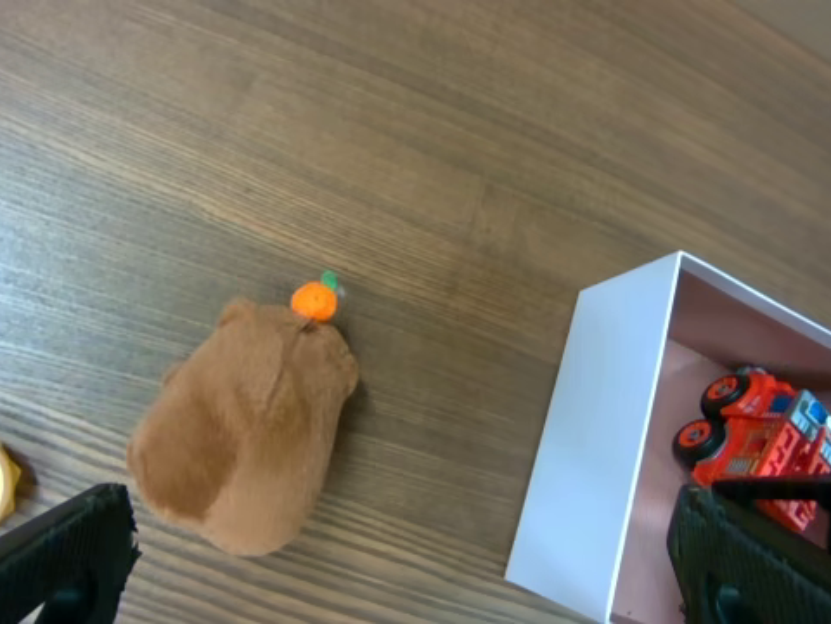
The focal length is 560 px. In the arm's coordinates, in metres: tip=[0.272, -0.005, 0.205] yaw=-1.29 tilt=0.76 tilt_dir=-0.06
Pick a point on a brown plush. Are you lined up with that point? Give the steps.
Brown plush: at (227, 451)
Where the gripper would land if it went straight down: (293, 477)
Error right in the image ≈ -0.027 m
Error up in the image ≈ 0.010 m
Image right, in the arm's axes = (cos(yaw), sin(yaw)) = (cos(-1.29), sin(-1.29)) = (0.277, -0.961)
Image up, in the arm's axes = (-sin(yaw), cos(yaw)) = (0.961, 0.277)
Move = error right * image right + error up * image up = -0.027 * (0.277, -0.961) + 0.010 * (0.961, 0.277) = (0.002, 0.029) m
Target = tip + move = (0.272, -0.005) + (0.002, 0.029) = (0.274, 0.024) m
Distance to move = sqrt(0.002^2 + 0.029^2) = 0.029 m
Lined up (within 0.02 m)? 0.029 >= 0.02, so no
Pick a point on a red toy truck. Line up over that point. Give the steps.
Red toy truck: at (767, 434)
Where the gripper would land if it went straight down: (293, 477)
Error right in the image ≈ 0.285 m
Error up in the image ≈ 0.024 m
Image right, in the arm's axes = (cos(yaw), sin(yaw)) = (cos(-1.29), sin(-1.29)) = (0.277, -0.961)
Image up, in the arm's axes = (-sin(yaw), cos(yaw)) = (0.961, 0.277)
Move = error right * image right + error up * image up = 0.285 * (0.277, -0.961) + 0.024 * (0.961, 0.277) = (0.102, -0.267) m
Target = tip + move = (0.272, -0.005) + (0.102, -0.267) = (0.374, -0.272) m
Distance to move = sqrt(0.102^2 + (-0.267)^2) = 0.286 m
Lined up before the move (within 0.02 m)? 0.286 >= 0.02, so no
